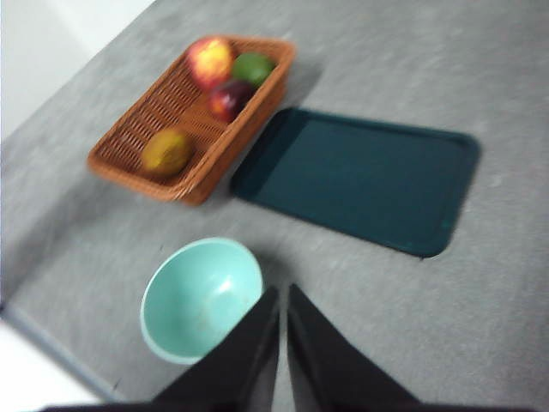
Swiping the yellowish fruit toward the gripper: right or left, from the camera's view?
Right.
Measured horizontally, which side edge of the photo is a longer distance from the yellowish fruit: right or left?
Right.
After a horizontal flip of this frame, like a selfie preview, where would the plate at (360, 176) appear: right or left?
Left.
